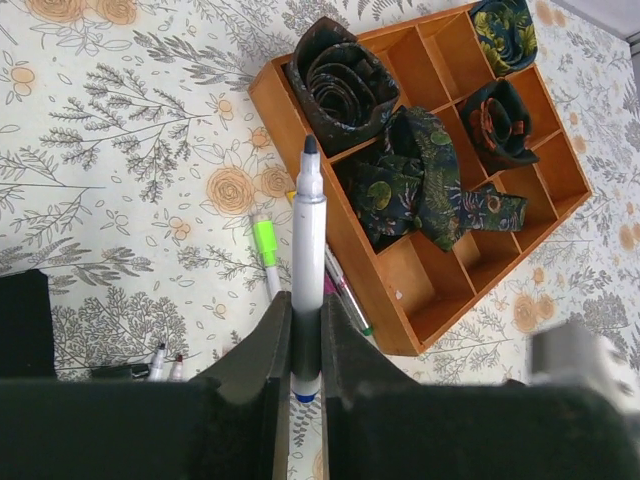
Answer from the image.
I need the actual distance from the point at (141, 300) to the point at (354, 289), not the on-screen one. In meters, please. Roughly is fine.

About 0.17 meters

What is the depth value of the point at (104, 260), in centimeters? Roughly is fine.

About 29 centimeters

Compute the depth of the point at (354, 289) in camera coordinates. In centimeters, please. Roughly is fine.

About 37 centimeters

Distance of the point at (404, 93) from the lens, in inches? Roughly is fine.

About 18 inches

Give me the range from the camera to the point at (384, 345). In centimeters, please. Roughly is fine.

About 38 centimeters

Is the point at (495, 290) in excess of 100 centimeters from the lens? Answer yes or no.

No

